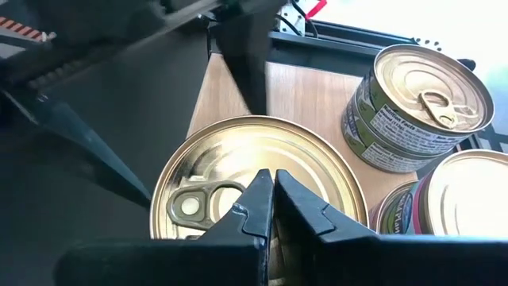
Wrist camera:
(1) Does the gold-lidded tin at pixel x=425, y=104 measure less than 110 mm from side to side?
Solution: yes
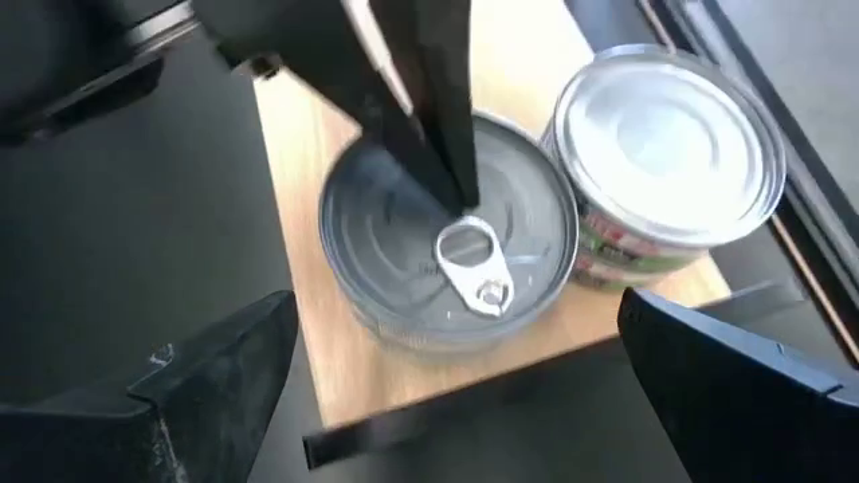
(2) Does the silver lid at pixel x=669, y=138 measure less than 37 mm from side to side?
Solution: no
